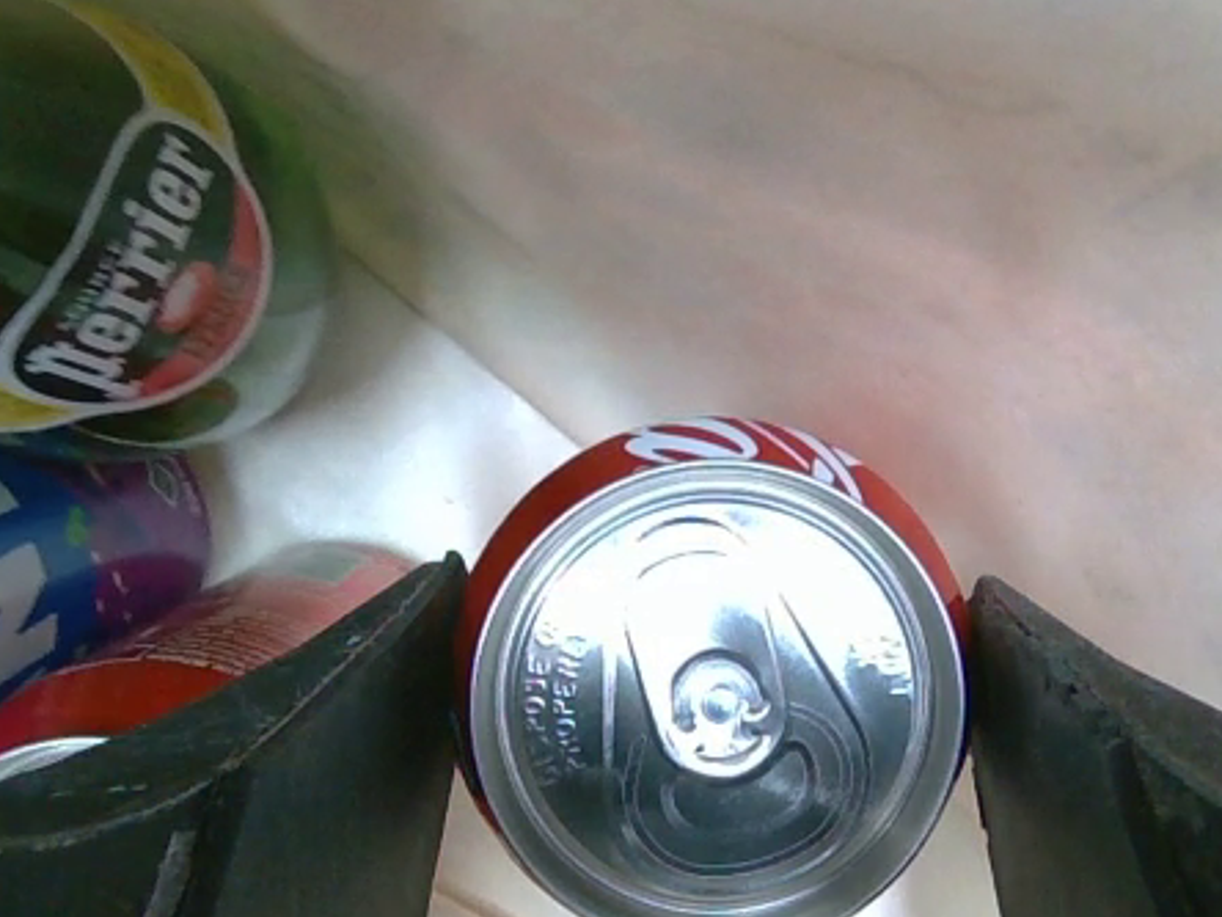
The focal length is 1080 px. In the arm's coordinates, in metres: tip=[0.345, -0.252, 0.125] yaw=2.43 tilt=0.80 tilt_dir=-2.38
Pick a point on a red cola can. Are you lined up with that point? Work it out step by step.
Red cola can: pixel (711, 706)
Spot straight below the gripper: (718, 604)
Error right in the picture: about -0.002 m
Error up in the picture: about -0.005 m
Picture right, in the arm's axes = (cos(yaw), sin(yaw)) = (cos(2.43), sin(2.43)) = (-0.757, 0.653)
Picture up, in the arm's axes = (-sin(yaw), cos(yaw)) = (-0.653, -0.757)
Move = error right * picture right + error up * picture up = -0.002 * (-0.757, 0.653) + (-0.005) * (-0.653, -0.757) = (0.005, 0.002) m
New position = tip + move = (0.345, -0.252) + (0.005, 0.002) = (0.350, -0.250) m
Length of the move = sqrt(0.005^2 + 0.002^2) = 0.005 m
Lined up (within 0.02 m)? 0.005 < 0.02, so yes
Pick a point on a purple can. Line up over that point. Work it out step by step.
Purple can: pixel (15, 563)
Spot straight below the gripper: (718, 604)
Error right in the picture: about -0.103 m
Error up in the picture: about 0.003 m
Picture right, in the arm's axes = (cos(yaw), sin(yaw)) = (cos(2.43), sin(2.43)) = (-0.757, 0.653)
Picture up, in the arm's axes = (-sin(yaw), cos(yaw)) = (-0.653, -0.757)
Move = error right * picture right + error up * picture up = -0.103 * (-0.757, 0.653) + 0.003 * (-0.653, -0.757) = (0.076, -0.070) m
New position = tip + move = (0.345, -0.252) + (0.076, -0.070) = (0.421, -0.322) m
Length of the move = sqrt(0.076^2 + (-0.070)^2) = 0.103 m
Lined up before moving (within 0.02 m)? 0.103 >= 0.02, so no
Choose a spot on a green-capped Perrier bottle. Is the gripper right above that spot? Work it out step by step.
Green-capped Perrier bottle: pixel (100, 227)
Spot straight below the gripper: (718, 604)
Error right in the picture: about -0.068 m
Error up in the picture: about 0.047 m
Picture right, in the arm's axes = (cos(yaw), sin(yaw)) = (cos(2.43), sin(2.43)) = (-0.757, 0.653)
Picture up, in the arm's axes = (-sin(yaw), cos(yaw)) = (-0.653, -0.757)
Move = error right * picture right + error up * picture up = -0.068 * (-0.757, 0.653) + 0.047 * (-0.653, -0.757) = (0.021, -0.080) m
New position = tip + move = (0.345, -0.252) + (0.021, -0.080) = (0.366, -0.332) m
Length of the move = sqrt(0.021^2 + (-0.080)^2) = 0.083 m
Lined up (within 0.02 m)? 0.083 >= 0.02, so no
